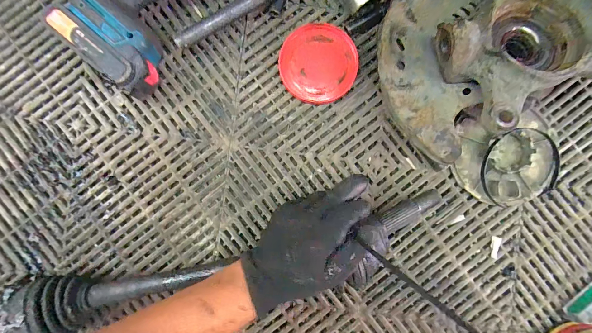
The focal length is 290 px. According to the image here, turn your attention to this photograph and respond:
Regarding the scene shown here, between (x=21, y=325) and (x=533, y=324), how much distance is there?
60.8 cm

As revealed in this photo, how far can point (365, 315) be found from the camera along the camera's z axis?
38.9 cm

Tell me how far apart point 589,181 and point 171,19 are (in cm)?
59.7

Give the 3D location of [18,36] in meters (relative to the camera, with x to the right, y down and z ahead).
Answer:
(-0.356, -0.166, 0.368)

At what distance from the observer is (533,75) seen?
0.263m

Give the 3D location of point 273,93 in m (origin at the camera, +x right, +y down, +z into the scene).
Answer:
(-0.030, -0.098, 0.389)

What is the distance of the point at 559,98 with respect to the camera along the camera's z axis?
0.384 meters

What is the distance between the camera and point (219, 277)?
287 mm

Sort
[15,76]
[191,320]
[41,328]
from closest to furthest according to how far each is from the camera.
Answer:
1. [191,320]
2. [41,328]
3. [15,76]

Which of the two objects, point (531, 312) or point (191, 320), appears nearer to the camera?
point (191, 320)

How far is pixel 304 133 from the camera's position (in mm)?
390

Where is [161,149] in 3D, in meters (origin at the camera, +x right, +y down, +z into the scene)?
(-0.179, -0.023, 0.382)

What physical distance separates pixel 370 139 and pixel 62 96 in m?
0.409

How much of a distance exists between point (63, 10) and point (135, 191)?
0.213 meters

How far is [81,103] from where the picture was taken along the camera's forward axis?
375 millimetres

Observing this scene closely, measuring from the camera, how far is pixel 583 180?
38.5cm

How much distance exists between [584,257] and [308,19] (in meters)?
0.486

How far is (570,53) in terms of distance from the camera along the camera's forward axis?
0.279 m

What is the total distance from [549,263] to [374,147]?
28.0cm

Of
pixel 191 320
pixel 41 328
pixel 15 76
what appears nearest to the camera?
pixel 191 320

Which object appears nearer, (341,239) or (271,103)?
(341,239)

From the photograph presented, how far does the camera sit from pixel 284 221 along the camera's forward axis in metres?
0.290

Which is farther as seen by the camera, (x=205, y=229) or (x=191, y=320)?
(x=205, y=229)
